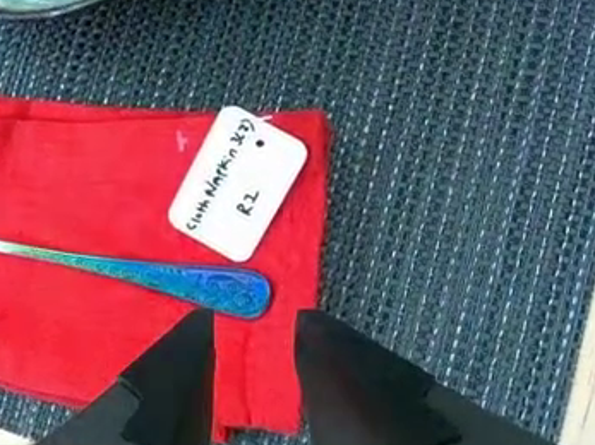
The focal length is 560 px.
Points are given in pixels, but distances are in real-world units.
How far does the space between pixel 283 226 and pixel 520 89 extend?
0.344ft

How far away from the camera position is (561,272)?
8.64 inches

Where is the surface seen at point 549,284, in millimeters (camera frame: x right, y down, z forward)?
(90, 23, 220)

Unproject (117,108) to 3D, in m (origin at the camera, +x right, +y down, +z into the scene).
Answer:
(-0.072, -0.046, 0.215)

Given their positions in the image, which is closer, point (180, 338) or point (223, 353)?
point (180, 338)

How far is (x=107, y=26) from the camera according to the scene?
23.3 cm

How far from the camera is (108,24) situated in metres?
0.233

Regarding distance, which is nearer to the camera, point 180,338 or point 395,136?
point 180,338

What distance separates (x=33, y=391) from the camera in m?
0.203

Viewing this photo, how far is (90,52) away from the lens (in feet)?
0.760

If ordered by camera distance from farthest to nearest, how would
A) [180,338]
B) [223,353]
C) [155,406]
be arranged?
[223,353] > [180,338] > [155,406]

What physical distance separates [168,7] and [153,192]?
8.5 cm

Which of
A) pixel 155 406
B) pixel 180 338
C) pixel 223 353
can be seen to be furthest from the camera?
pixel 223 353

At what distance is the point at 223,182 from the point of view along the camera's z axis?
204 millimetres

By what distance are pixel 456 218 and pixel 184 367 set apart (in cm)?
16.6

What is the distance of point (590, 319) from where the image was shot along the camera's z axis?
0.715 ft

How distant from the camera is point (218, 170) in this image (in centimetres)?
20.4

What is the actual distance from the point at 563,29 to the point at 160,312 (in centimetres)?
18.7

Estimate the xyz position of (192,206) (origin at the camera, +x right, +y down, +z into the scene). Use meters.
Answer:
(-0.040, -0.006, 0.206)

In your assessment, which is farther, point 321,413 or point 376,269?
point 376,269

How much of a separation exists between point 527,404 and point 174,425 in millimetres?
186

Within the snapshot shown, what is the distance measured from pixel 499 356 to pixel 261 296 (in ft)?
0.296

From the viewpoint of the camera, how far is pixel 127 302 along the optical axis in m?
0.205
